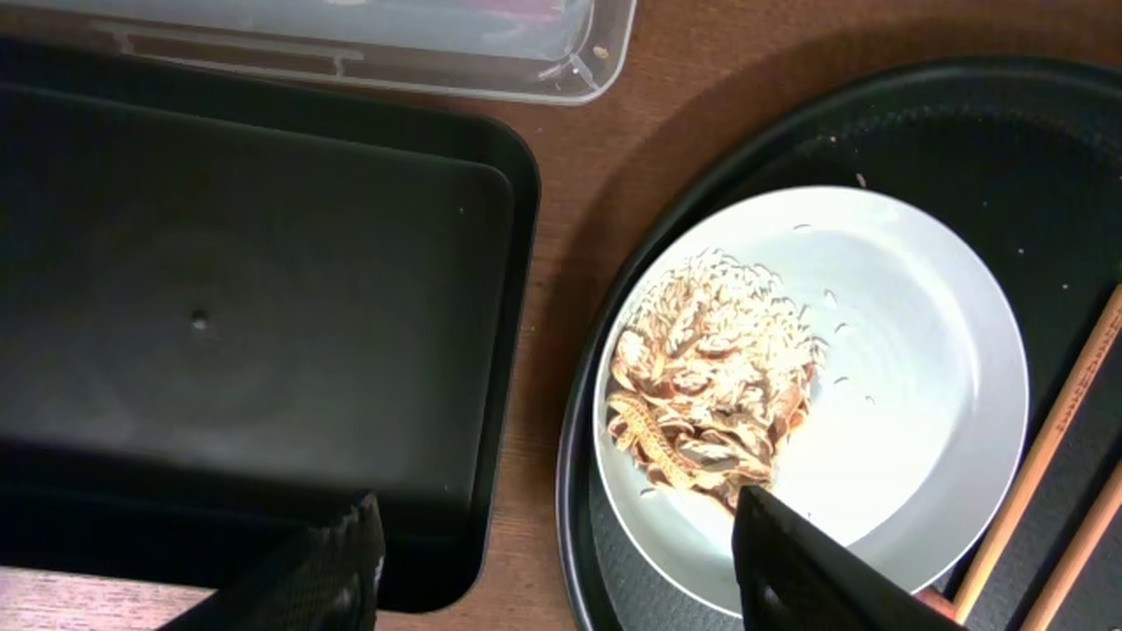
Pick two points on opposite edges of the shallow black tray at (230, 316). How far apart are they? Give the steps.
Real span ≈ 20.1 cm
Edge pixels: (194, 586), (278, 86)
Span in pixels = √((278 - 194)² + (586 - 86)²) = 507 px
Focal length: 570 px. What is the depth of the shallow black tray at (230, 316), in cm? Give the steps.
Depth = focal length · real span / span in pixels = 570 · 20.1 / 507 = 22.6 cm
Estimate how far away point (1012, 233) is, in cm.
25.5
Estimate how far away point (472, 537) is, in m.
0.249
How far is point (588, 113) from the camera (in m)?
0.244
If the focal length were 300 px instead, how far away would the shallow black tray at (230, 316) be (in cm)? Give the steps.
Depth = focal length · real span / span in pixels = 300 · 20.1 / 507 = 11.9 cm
